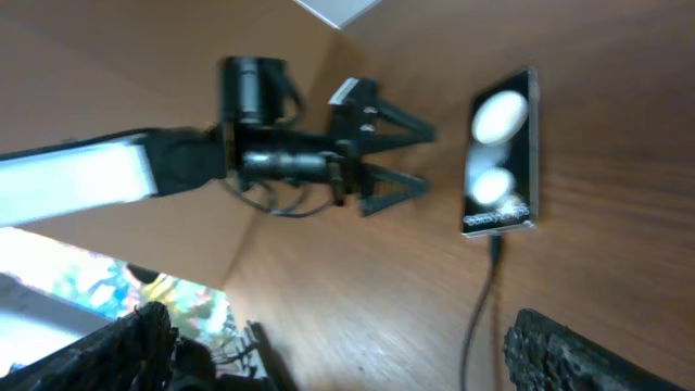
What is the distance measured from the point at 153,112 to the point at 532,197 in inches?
34.07

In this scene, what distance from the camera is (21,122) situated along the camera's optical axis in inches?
29.76

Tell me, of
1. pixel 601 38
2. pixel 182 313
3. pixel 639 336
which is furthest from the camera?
pixel 182 313

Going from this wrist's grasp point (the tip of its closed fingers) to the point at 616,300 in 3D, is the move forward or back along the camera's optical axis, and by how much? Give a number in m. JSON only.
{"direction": "forward", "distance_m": 0.117}

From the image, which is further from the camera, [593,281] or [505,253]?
[505,253]

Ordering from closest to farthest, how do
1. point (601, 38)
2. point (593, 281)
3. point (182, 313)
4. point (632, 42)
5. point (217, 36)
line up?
point (593, 281) < point (632, 42) < point (601, 38) < point (217, 36) < point (182, 313)

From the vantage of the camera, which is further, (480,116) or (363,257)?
(363,257)

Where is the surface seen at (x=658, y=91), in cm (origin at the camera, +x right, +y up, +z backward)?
(21.5, 7.0, -23.9)

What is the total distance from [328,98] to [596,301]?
712 millimetres

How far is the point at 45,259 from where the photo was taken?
211.8 centimetres

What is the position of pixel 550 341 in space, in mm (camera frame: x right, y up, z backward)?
(45, -32, -77)

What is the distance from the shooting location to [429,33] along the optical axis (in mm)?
550

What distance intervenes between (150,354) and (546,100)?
0.345m

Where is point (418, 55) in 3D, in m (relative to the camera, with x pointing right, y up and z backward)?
(0.116, 0.217, -0.551)

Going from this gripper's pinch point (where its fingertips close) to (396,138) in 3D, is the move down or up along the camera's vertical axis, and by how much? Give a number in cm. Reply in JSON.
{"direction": "up", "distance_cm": 8.4}

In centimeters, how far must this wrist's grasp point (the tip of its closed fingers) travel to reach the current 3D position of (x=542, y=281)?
21.6

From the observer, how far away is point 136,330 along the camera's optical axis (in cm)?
8.0

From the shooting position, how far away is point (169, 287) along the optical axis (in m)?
2.431

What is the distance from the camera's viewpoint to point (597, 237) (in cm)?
23.4

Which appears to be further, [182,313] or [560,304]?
[182,313]

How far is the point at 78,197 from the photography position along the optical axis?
31.0cm

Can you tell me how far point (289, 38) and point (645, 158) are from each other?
911mm

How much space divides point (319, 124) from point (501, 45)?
0.478 meters

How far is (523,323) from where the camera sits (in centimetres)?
8.9

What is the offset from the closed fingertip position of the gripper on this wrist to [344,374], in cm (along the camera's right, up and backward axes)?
(0.0, -16.6, -29.9)

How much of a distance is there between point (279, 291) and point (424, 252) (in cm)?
34.9

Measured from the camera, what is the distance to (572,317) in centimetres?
22.8
